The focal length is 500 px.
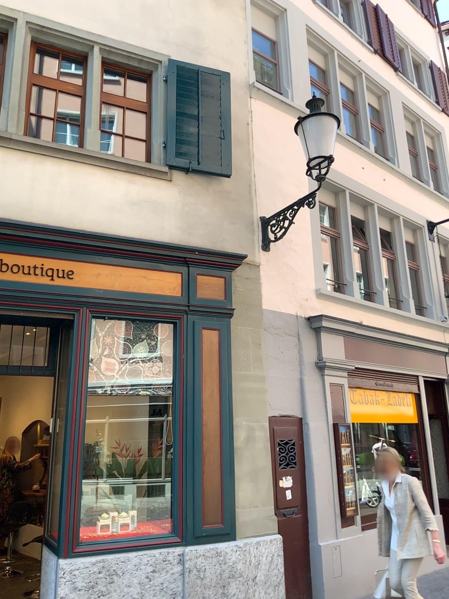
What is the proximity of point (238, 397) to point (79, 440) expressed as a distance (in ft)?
5.11

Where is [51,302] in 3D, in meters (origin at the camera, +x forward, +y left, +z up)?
(4.51, 1.57, -0.04)

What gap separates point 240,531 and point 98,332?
7.52 ft

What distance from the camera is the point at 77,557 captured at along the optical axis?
407 centimetres

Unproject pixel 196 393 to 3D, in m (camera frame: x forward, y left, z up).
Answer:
(4.82, 0.28, -0.92)

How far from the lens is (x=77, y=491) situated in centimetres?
421

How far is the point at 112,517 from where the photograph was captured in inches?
183

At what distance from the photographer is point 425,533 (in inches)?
172

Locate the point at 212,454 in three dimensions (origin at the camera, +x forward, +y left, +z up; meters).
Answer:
(4.75, 0.12, -1.48)

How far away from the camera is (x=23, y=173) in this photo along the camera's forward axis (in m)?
4.70

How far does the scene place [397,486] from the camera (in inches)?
176

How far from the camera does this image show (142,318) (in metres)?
4.90

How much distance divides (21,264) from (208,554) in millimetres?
3073

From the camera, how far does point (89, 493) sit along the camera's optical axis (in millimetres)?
4598

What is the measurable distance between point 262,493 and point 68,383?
215 centimetres

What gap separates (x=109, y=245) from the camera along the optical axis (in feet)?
15.7

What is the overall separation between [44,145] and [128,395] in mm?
2559
